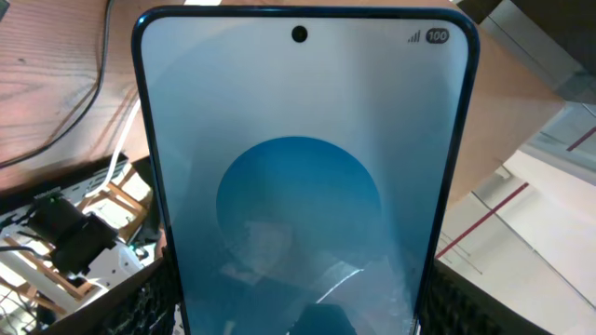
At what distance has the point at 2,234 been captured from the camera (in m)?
0.443

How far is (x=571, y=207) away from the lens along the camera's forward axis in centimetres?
252.5

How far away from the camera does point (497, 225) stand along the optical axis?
126.73 inches

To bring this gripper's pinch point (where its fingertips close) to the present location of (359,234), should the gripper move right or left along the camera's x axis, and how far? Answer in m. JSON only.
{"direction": "right", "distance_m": 0.018}

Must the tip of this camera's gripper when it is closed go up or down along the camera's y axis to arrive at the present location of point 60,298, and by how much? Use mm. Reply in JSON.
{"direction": "down", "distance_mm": 744}

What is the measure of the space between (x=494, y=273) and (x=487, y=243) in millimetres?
337

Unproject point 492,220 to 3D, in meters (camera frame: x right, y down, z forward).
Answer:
(2.106, 0.572, 3.293)

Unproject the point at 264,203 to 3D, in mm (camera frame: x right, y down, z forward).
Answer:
(-10, 10, 82)

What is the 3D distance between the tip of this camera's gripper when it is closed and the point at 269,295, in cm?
1.1

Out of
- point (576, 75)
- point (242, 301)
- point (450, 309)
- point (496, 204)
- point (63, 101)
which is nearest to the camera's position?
point (450, 309)

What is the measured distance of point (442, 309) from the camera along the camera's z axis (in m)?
0.078

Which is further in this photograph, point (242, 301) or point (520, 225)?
point (520, 225)

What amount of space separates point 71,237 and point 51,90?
246 mm

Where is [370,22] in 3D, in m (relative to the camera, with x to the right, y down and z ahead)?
(0.015, -0.031, 0.065)

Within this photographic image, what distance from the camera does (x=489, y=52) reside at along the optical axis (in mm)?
774

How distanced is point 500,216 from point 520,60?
3.086m

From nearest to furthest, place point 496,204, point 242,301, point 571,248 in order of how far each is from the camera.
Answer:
point 242,301
point 571,248
point 496,204

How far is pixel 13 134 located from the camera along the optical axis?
1.215 ft

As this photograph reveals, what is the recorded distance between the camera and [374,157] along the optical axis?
75mm

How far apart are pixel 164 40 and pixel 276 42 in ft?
0.083

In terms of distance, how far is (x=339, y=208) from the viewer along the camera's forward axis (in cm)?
8.2

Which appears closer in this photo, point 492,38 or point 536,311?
point 492,38

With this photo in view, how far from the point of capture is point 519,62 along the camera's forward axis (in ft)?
2.520

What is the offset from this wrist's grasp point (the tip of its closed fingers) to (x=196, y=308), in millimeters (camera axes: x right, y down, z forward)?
(-33, 12, 2)

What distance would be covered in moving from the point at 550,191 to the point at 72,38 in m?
3.466

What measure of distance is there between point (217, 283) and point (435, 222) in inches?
2.62
